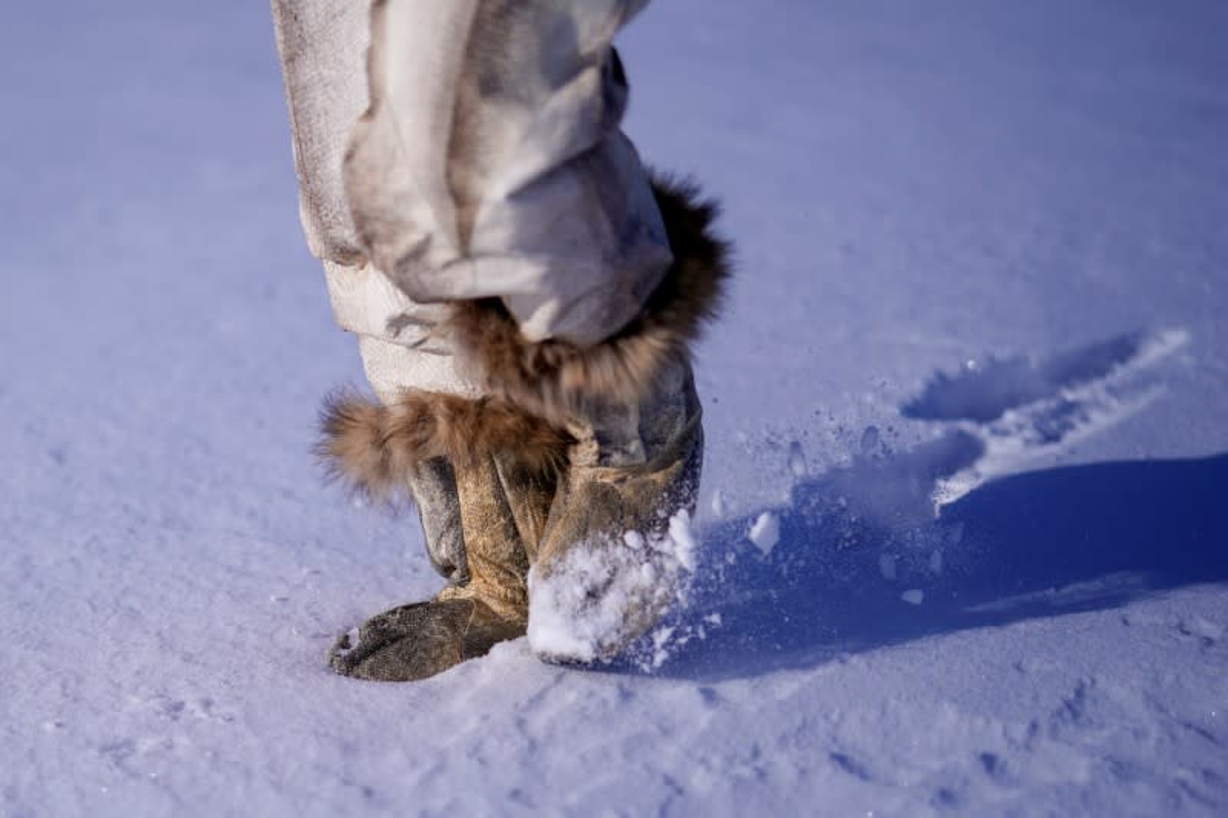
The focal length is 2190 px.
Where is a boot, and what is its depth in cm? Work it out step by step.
Position in the image: (617, 525)
Edges: (568, 660), (679, 366)
Size in pixels = √((679 - 568)² + (660 - 366)²) = 314 px
True size ≈ 22.6 cm
Distance from the camera = focal length × true size / size in pixels = 2190 × 22.6 / 314 = 157.6 cm
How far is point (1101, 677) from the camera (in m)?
1.58
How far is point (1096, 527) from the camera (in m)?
1.81
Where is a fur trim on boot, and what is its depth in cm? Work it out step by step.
Position in the image: (616, 355)
Edges: (490, 392), (726, 253)
Size in pixels = √((726 - 490)² + (392 - 253)²) = 274 px
True size ≈ 18.5 cm
Distance from the camera = focal length × true size / size in pixels = 2190 × 18.5 / 274 = 147.9 cm
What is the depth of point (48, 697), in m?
1.61
